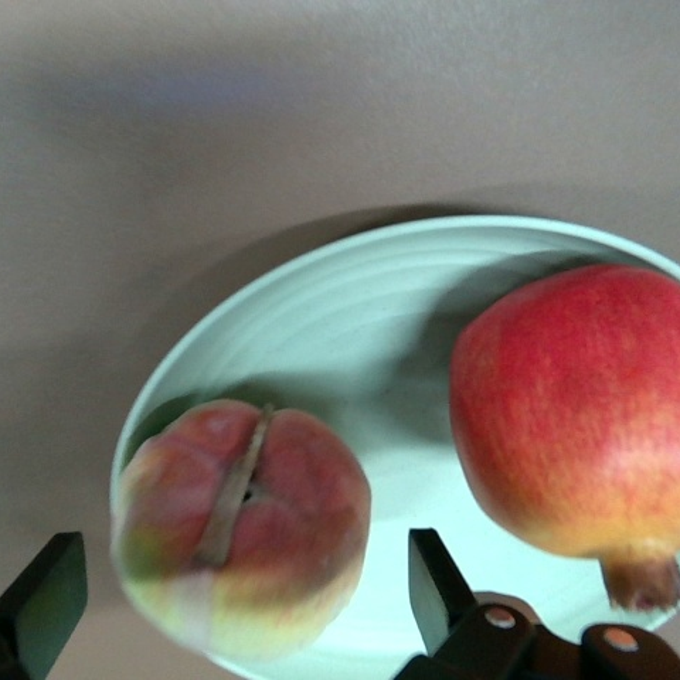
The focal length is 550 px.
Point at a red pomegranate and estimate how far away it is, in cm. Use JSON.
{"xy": [599, 411], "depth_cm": 12.8}
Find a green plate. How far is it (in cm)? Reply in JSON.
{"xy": [337, 326], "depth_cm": 18.0}
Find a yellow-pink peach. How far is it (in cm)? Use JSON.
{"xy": [241, 526], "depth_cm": 14.3}
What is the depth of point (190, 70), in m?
0.151
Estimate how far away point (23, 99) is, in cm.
15.4
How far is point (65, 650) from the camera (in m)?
0.270
